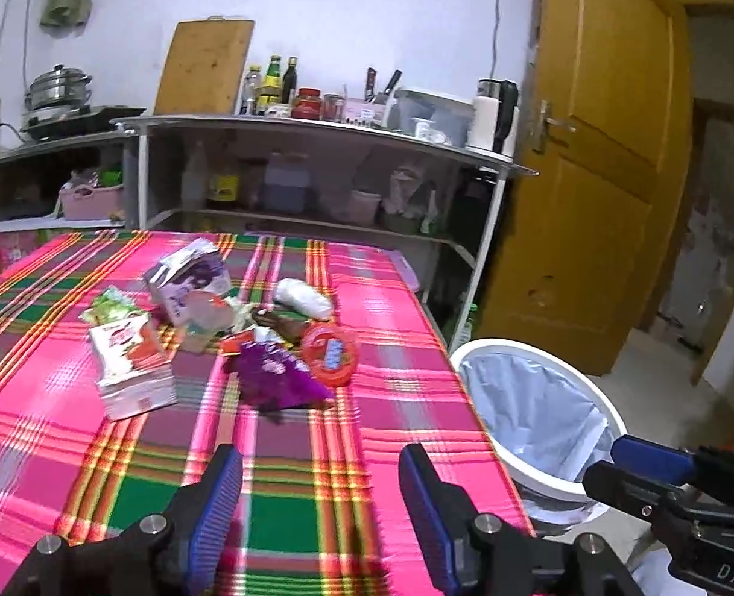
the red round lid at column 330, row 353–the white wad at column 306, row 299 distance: 0.105 m
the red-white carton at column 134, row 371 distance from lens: 0.198 m
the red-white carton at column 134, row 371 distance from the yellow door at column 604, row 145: 1.467 m
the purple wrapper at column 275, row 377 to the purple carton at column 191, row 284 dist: 0.148 m
